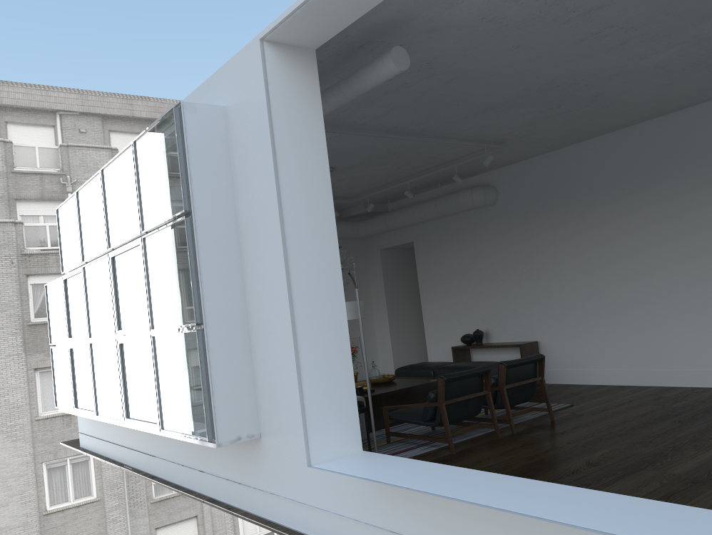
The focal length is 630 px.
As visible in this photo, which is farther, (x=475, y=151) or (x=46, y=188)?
(x=46, y=188)

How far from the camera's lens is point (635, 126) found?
783 cm

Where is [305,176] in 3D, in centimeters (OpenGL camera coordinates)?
(-28, 50, -348)

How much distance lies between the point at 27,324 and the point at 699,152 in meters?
13.1

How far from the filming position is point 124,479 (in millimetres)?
14526

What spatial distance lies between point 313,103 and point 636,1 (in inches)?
96.3

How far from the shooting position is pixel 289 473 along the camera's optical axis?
412 centimetres

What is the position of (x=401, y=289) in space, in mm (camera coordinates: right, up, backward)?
(864, -422, -12071)

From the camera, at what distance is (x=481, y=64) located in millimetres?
5167

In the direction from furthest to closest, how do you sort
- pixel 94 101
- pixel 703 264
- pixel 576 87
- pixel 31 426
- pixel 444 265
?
pixel 94 101 → pixel 31 426 → pixel 444 265 → pixel 703 264 → pixel 576 87

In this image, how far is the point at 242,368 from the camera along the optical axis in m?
4.38

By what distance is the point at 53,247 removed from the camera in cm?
1423

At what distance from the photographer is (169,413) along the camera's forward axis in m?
20.6

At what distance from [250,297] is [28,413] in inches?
450

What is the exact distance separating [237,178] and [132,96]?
1279 cm

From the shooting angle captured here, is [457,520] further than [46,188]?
No

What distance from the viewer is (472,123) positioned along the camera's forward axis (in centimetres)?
688

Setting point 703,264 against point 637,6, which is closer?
point 637,6

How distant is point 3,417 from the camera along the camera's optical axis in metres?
13.2

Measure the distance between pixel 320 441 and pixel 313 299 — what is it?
745mm

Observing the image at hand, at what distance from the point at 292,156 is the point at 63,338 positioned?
75.9 feet

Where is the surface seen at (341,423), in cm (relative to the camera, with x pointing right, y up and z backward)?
(-8, -84, -342)

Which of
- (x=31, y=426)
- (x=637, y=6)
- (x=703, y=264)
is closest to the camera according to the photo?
(x=637, y=6)
